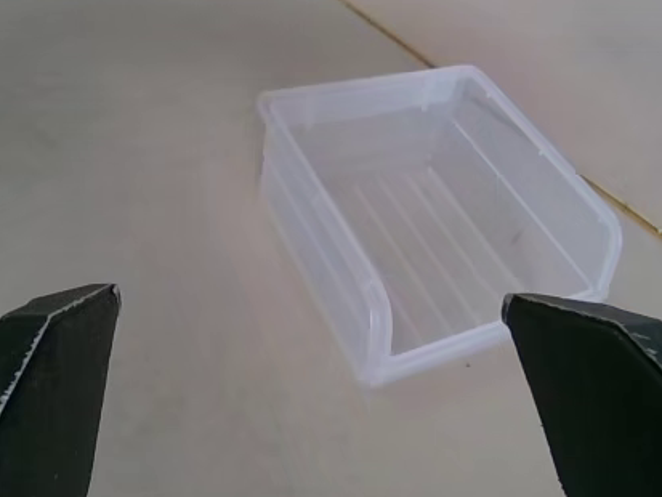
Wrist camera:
Question: what is the distance from camera to pixel [526, 164] minus the distance to pixel [534, 383]
Use m.
Answer: 0.175 m.

Question: Report the depth value at pixel [77, 266]. Use m.
Answer: 0.221 m.

Question: What's the depth of pixel [366, 395] in this frame (m)?
Answer: 0.220 m.

Question: How far away from the viewer does pixel [347, 311] sit (m)?
Answer: 0.226 m.

Question: distance camera pixel [143, 249]
Use m.
Answer: 0.234 m.

Question: From this vantage point, how far off is pixel [266, 233] (m)?
Answer: 0.256 m.

